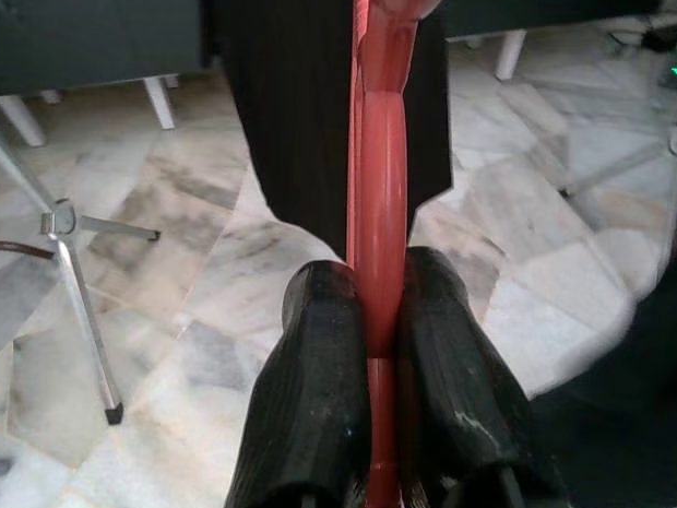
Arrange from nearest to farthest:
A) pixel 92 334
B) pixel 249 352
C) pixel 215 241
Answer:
1. pixel 92 334
2. pixel 249 352
3. pixel 215 241

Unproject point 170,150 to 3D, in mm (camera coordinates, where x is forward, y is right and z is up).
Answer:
(1237, -473, 294)

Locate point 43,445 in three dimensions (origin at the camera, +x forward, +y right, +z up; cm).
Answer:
(75.9, -51.1, -33.1)

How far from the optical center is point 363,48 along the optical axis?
8.8cm

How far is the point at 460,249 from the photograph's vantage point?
1.002 meters

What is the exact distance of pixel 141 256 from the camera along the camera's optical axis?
1.002 metres

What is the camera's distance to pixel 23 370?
0.844 meters

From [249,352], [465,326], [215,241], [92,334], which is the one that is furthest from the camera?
[215,241]

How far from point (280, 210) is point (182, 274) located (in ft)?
0.905

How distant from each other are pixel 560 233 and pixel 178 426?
2.995ft

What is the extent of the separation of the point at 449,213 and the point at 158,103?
858 mm

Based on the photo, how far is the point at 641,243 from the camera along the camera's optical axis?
3.294 ft

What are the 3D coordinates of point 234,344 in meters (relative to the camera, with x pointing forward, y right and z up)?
(0.866, -0.205, -0.178)

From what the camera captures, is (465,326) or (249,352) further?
(249,352)

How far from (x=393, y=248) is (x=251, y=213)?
1.027m

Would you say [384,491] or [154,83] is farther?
[154,83]

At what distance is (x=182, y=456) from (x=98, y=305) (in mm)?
383

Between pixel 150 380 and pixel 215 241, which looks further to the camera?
pixel 215 241

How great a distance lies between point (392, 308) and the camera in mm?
79

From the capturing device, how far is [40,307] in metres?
0.926

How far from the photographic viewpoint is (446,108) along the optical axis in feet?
1.446

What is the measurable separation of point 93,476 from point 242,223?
1.912ft

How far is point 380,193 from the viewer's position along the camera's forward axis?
0.082 metres
